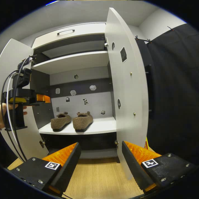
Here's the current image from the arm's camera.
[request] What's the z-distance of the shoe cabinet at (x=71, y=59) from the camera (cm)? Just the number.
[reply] 46.7
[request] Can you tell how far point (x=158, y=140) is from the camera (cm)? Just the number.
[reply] 84.1
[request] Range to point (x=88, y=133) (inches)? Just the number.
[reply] 16.7
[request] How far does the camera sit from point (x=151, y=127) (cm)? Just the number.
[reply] 90.1
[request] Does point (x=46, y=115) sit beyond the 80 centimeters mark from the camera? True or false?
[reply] false
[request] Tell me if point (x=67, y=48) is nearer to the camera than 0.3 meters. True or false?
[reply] false
